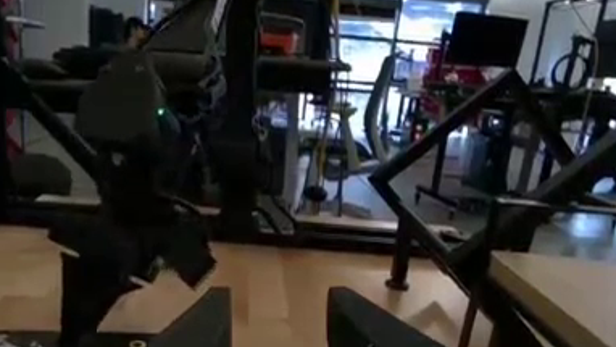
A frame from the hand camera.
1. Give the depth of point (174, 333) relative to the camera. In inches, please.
3.1 in
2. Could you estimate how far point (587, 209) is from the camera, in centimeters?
35.9 cm
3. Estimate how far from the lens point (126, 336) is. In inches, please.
17.1 in
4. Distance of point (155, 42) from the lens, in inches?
18.9 in
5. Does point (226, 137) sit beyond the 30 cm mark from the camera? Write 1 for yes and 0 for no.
1
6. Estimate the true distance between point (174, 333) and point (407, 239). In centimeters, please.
60.1 cm
